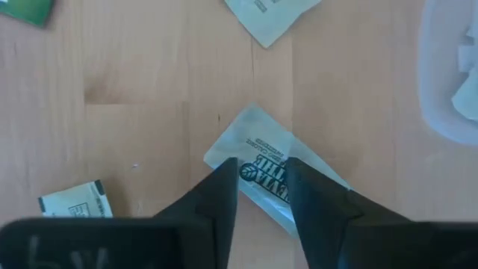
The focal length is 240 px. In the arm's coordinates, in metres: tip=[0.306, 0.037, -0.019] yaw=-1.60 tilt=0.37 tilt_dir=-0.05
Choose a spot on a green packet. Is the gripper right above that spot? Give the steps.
Green packet: pixel (35, 15)
Going straight down, the gripper lands at: (263, 175)
Offset right in the picture ~ -0.096 m
Offset up in the picture ~ 0.067 m
Picture right, in the arm's axes = (cos(yaw), sin(yaw)) = (cos(-1.60), sin(-1.60)) = (-0.029, -1.000)
Picture up, in the arm's axes = (-sin(yaw), cos(yaw)) = (1.000, -0.029)
Move = offset right * picture right + offset up * picture up = -0.096 * (-0.029, -1.000) + 0.067 * (1.000, -0.029) = (0.070, 0.094) m
Target = tip + move = (0.306, 0.037) + (0.070, 0.094) = (0.376, 0.131) m
Distance to move = sqrt(0.070**2 + 0.094**2) = 0.117 m
Lined up (within 0.02 m)? 0.117 >= 0.02, so no
